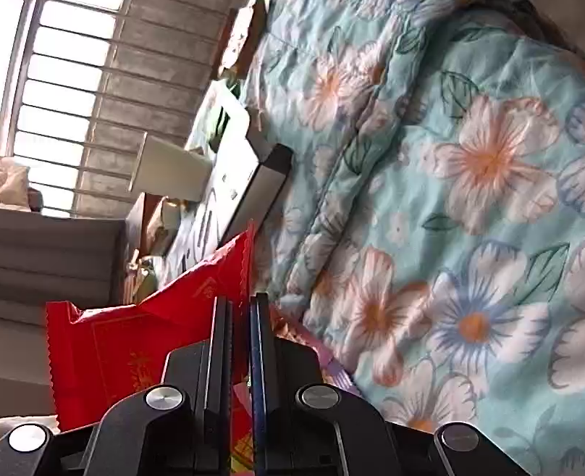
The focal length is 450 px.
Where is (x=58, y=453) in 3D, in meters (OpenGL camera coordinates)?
(-0.040, -0.040, -0.064)

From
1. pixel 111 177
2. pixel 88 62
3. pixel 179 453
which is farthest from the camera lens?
pixel 111 177

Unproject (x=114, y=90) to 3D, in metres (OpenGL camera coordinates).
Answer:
(-0.915, 0.757, -2.064)

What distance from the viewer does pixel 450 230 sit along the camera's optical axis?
0.19m

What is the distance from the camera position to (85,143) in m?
2.12

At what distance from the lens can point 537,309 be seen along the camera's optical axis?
0.15 m

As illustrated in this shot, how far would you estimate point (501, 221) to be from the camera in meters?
0.17

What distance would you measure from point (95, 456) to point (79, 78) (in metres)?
2.33

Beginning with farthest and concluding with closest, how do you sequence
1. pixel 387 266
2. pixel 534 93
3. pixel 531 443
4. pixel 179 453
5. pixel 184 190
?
pixel 184 190 > pixel 387 266 > pixel 534 93 > pixel 531 443 > pixel 179 453

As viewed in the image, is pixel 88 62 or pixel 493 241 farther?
pixel 88 62

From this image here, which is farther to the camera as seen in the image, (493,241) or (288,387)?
(493,241)

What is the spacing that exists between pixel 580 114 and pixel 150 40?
2236 mm

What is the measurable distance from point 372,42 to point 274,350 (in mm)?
212

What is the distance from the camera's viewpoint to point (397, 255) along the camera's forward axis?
22.2cm

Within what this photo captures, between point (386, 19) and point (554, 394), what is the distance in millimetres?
219

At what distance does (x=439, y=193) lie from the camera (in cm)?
20.2

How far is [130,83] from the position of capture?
2.08 metres

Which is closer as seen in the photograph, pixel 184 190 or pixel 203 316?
pixel 203 316

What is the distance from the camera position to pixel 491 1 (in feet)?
0.69

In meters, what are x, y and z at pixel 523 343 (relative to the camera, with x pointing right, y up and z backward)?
(0.087, -0.041, -0.148)

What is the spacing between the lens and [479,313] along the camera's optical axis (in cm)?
17.0

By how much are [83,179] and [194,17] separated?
3.523 ft

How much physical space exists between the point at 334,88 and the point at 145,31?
2.07m
